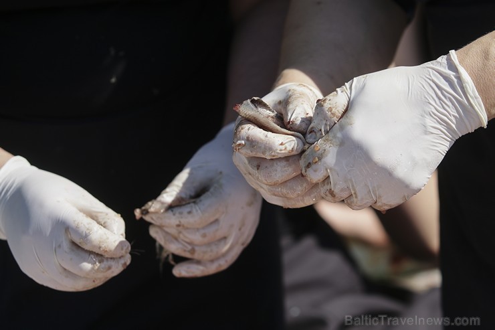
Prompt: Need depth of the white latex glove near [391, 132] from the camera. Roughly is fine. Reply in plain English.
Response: In this image, the depth of the white latex glove near [391, 132] is roughly 0.90 m.

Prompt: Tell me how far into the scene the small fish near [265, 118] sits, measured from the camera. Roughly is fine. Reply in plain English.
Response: The z-distance from the camera to the small fish near [265, 118] is 0.95 m.

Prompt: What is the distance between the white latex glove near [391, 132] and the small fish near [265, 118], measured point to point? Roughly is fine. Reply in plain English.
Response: The distance from the white latex glove near [391, 132] to the small fish near [265, 118] is 0.14 m.

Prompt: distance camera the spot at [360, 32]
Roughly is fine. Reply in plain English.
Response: The range from the camera to the spot at [360, 32] is 1.08 m.

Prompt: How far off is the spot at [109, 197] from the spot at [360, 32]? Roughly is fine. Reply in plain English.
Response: The segment joining the spot at [360, 32] and the spot at [109, 197] has a length of 0.39 m.

